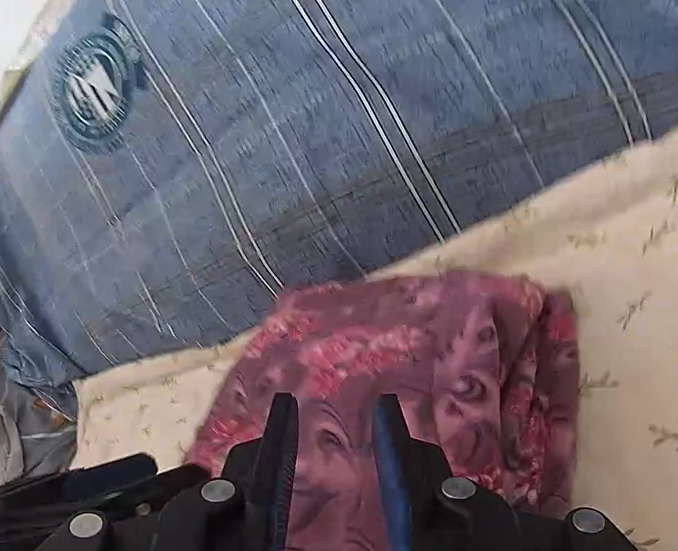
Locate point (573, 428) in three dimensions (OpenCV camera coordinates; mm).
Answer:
(100, 64, 158)

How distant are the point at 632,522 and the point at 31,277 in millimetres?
674

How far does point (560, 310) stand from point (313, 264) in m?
0.193

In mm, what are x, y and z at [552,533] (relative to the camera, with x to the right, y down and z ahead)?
(42, 49, 66)

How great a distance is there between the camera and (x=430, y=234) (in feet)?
0.977

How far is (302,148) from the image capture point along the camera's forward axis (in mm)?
307

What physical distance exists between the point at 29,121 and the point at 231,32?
12.62 inches

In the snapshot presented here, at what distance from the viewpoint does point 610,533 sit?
0.192 feet

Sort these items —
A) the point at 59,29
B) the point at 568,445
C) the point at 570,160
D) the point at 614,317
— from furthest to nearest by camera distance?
the point at 59,29, the point at 570,160, the point at 614,317, the point at 568,445

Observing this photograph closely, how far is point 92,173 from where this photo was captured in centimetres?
40.0

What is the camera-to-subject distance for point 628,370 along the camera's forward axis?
15.9 cm

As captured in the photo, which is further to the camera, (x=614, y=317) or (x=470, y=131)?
(x=470, y=131)

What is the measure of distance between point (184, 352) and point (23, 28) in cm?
67.2

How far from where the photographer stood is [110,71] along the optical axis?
0.345 m

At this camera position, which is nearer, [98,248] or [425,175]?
[425,175]

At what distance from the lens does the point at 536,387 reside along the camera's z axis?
18.1cm

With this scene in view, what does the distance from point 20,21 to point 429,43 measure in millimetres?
768

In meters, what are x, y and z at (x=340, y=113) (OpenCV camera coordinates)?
(0.002, -0.111, 0.286)

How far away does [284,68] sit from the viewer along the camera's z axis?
28.8cm

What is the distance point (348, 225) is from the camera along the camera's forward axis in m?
0.318

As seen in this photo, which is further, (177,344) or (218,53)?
(177,344)

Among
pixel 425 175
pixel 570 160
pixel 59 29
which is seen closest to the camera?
pixel 570 160

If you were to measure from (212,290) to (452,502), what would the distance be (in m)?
0.344
